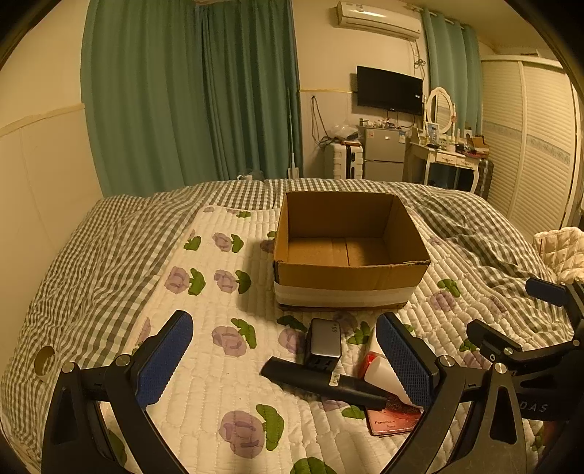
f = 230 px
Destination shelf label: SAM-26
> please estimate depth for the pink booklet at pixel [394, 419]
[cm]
It's about 16.9 cm away.
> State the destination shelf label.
SAM-26
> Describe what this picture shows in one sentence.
A robot's black gripper arms reach over a bed holding an open cardboard box and several small items, with curtains, a TV and a dressing table in the background.
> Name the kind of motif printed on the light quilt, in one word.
Floral
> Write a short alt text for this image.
Black robot grippers over a bed with an open box and small objects in a bedroom.
